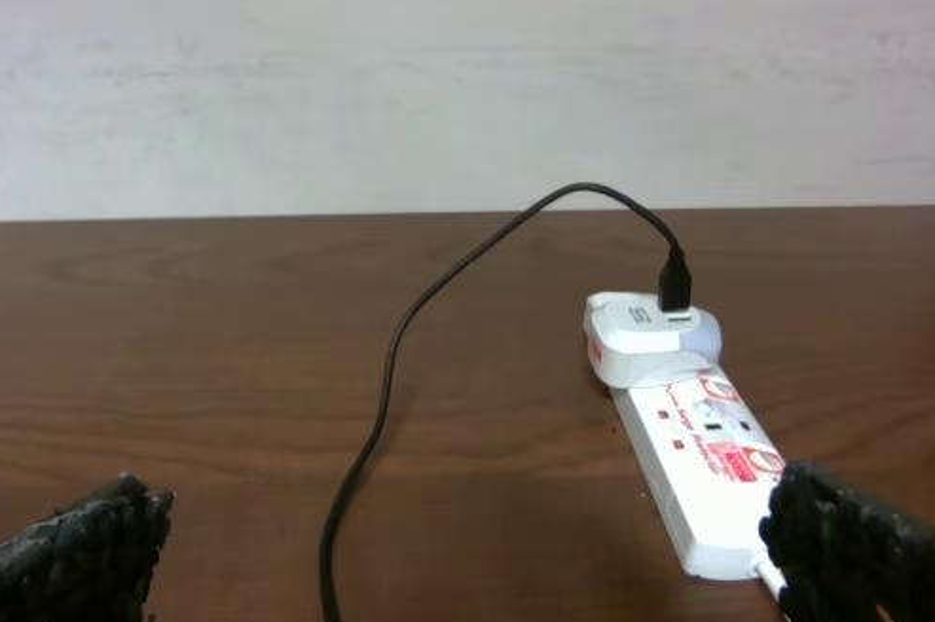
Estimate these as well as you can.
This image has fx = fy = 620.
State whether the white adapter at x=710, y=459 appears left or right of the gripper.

right

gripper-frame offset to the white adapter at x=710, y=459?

127 millimeters to the right / 120 millimeters down / 168 millimeters forward

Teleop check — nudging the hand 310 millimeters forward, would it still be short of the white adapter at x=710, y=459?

No

